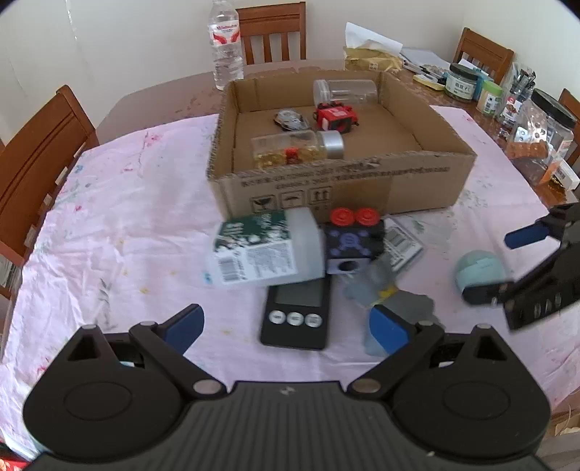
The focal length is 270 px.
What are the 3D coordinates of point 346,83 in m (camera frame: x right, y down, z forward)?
(0.086, -0.233, 0.335)

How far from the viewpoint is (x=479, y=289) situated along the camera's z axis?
16.6cm

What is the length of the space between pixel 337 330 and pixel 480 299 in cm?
11.7

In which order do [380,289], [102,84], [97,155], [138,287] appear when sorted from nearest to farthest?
[380,289] < [138,287] < [97,155] < [102,84]

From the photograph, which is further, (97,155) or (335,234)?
(97,155)

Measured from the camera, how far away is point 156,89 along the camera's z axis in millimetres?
544

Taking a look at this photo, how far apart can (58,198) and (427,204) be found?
52.6cm

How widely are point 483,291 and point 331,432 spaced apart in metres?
0.180

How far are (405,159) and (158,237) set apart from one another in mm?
246

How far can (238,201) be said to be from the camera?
21.4 centimetres

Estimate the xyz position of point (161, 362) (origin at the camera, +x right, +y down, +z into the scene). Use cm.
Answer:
(-3.7, 3.5, 6.7)

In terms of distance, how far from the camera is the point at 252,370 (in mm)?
185

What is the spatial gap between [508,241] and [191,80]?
705 mm

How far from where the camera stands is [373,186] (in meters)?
0.221

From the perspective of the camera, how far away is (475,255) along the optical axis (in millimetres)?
207

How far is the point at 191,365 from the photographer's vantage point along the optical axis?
2.67 inches

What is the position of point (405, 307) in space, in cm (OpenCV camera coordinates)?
(8.0, 4.3, 16.7)

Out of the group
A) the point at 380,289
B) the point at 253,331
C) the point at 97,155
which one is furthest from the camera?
the point at 97,155

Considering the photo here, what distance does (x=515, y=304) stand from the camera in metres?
0.121

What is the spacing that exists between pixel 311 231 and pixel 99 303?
8.40 inches

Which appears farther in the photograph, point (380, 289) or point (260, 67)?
point (260, 67)

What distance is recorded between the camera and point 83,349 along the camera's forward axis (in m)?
0.070

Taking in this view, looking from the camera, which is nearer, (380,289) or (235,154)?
(380,289)
